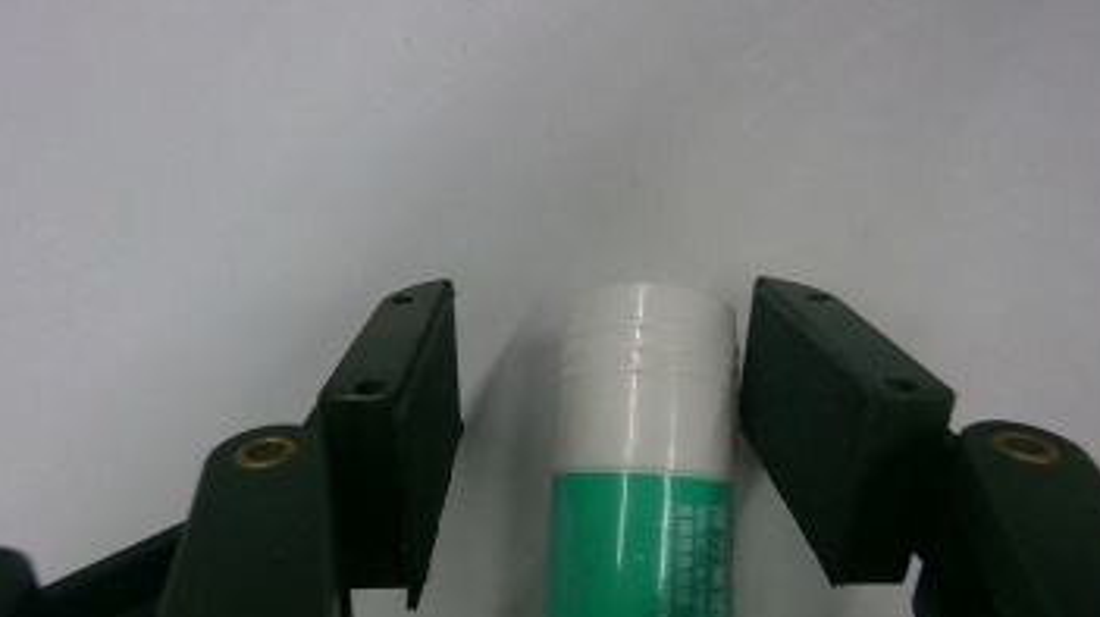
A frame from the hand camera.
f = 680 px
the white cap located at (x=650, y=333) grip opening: 2.4 cm
